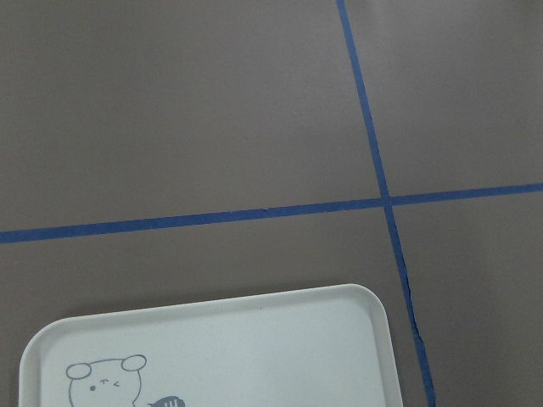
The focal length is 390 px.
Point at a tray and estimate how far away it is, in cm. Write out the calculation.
Pixel: (304, 348)
Edge pixels: (27, 345), (391, 345)
Apparent size = 391 - 27 = 364 px
Actual size: about 30.9 cm
Distance = focal length * actual size / apparent size = 390 * 30.9 / 364 = 33.1 cm
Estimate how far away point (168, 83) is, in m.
0.397
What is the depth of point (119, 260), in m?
0.342
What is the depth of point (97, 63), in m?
0.385
